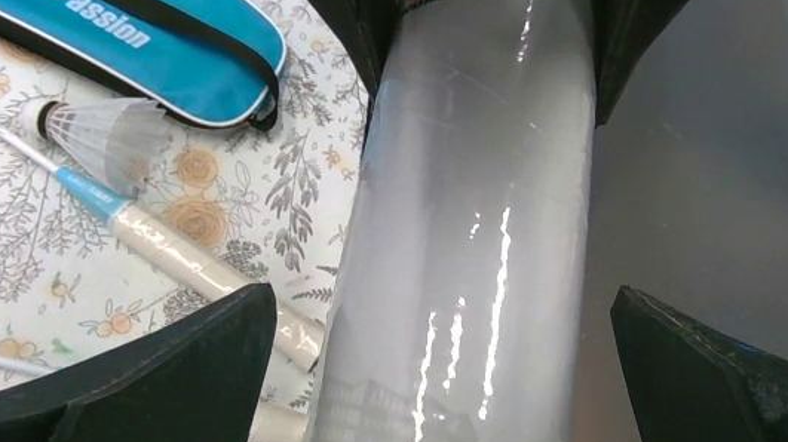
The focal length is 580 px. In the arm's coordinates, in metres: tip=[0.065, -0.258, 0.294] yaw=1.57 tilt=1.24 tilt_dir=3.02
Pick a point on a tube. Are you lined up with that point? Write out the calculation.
Tube: at (477, 315)
Where the gripper would land, going straight down: (444, 299)
Gap right in the picture ≈ -0.002 m
Gap up in the picture ≈ -0.009 m
Picture right, in the arm's axes = (cos(yaw), sin(yaw)) = (cos(1.57), sin(1.57)) = (0.001, 1.000)
Picture up, in the arm's axes = (-sin(yaw), cos(yaw)) = (-1.000, 0.001)
Move = gap right × picture right + gap up × picture up = -0.002 × (0.001, 1.000) + (-0.009) × (-1.000, 0.001) = (0.009, -0.002) m
Target = tip + move = (0.065, -0.258) + (0.009, -0.002) = (0.074, -0.260) m
Length of the move = √(0.009² + (-0.002)²) = 0.009 m
Lined up (within 0.02 m)? 0.009 < 0.02, so yes
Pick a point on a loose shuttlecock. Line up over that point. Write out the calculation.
Loose shuttlecock: at (106, 135)
Where the gripper would land, going straight down: (444, 299)
Gap right in the picture ≈ -0.139 m
Gap up in the picture ≈ 0.134 m
Picture right, in the arm's axes = (cos(yaw), sin(yaw)) = (cos(1.57), sin(1.57)) = (0.001, 1.000)
Picture up, in the arm's axes = (-sin(yaw), cos(yaw)) = (-1.000, 0.001)
Move = gap right × picture right + gap up × picture up = -0.139 × (0.001, 1.000) + 0.134 × (-1.000, 0.001) = (-0.134, -0.139) m
Target = tip + move = (0.065, -0.258) + (-0.134, -0.139) = (-0.069, -0.397) m
Length of the move = √((-0.134)² + (-0.139)²) = 0.193 m
Lined up already (within 0.02 m)? 0.193 ≥ 0.02, so no
